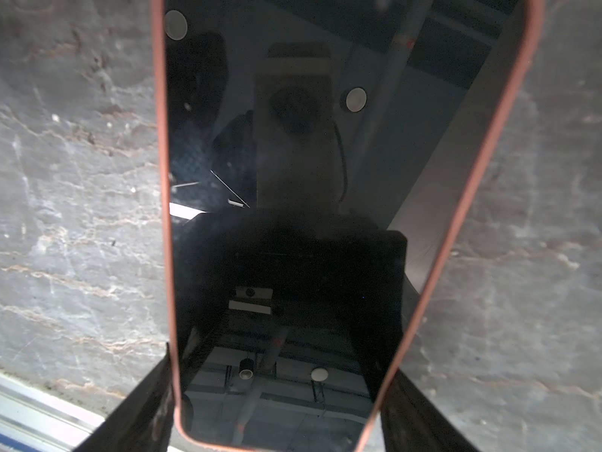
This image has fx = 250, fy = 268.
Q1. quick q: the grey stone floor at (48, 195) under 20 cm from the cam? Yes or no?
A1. yes

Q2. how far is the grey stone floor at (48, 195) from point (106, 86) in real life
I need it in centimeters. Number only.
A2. 4.7

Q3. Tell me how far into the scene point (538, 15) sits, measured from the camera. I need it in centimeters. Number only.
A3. 6.0

